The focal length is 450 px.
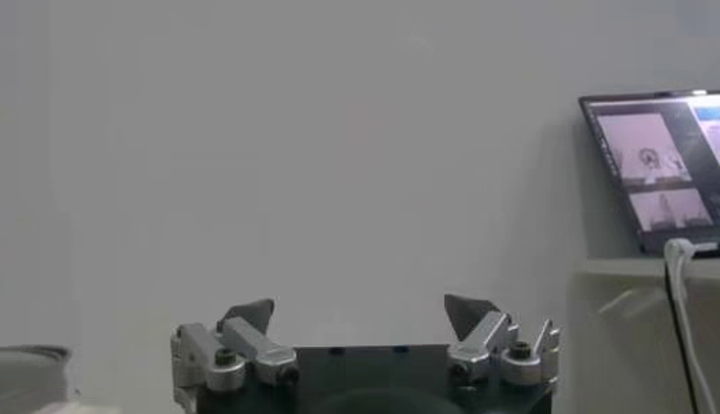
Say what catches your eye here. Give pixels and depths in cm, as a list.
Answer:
- laptop (687, 169): 70.6 cm

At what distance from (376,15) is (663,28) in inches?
20.44

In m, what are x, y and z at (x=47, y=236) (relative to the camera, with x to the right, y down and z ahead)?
(-0.412, 0.039, 0.579)

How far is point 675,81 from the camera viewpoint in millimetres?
801

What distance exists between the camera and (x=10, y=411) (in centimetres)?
23.8

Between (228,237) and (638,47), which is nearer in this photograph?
(228,237)

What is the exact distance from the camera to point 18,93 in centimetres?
58.4

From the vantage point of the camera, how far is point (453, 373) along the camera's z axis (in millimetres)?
157

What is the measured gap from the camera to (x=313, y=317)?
643mm

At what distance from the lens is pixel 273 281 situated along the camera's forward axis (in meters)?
0.635

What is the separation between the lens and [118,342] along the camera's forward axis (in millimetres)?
590

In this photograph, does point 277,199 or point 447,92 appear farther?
point 447,92

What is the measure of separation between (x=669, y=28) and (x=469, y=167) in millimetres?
464

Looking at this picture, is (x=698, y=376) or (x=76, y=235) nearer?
(x=698, y=376)

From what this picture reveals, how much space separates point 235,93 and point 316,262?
267mm

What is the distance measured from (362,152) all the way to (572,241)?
1.213 feet

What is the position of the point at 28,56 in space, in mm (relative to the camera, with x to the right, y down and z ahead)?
(-446, -201, 590)

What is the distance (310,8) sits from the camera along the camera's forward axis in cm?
67.1
